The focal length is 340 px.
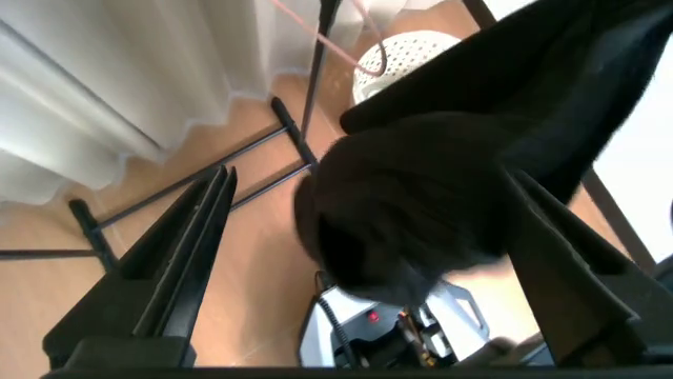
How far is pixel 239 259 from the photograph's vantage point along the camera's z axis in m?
1.202

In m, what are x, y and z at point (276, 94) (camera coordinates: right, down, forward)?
(-0.222, -0.371, 1.327)

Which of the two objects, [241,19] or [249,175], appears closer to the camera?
[241,19]

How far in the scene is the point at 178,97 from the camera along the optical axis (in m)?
1.049

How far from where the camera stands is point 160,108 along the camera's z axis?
1.012m

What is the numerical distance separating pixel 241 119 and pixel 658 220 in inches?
62.99

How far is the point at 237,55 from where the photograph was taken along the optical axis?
101.3 centimetres

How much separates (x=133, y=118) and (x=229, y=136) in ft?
1.273

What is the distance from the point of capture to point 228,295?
117.6cm

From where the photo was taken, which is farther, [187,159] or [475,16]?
[475,16]

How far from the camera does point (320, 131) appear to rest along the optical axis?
1326 mm

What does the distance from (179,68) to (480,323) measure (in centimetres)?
111.7

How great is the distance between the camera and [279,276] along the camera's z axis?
3.975 feet

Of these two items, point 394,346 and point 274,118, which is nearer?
point 394,346

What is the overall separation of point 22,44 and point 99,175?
61.2 centimetres

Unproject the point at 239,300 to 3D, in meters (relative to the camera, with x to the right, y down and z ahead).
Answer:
(-0.324, 0.379, 1.178)

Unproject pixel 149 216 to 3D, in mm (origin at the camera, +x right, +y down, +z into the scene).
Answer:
(-634, 90, 1181)

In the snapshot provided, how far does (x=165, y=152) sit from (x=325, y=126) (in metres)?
0.588

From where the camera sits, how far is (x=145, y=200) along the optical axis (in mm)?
1183

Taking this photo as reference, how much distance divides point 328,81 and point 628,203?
4.157ft

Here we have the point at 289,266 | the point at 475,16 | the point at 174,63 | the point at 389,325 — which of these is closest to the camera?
the point at 174,63

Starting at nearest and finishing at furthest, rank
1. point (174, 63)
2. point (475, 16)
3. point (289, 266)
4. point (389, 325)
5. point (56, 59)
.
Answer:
point (56, 59)
point (174, 63)
point (389, 325)
point (289, 266)
point (475, 16)

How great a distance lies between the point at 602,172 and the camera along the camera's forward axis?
1356mm
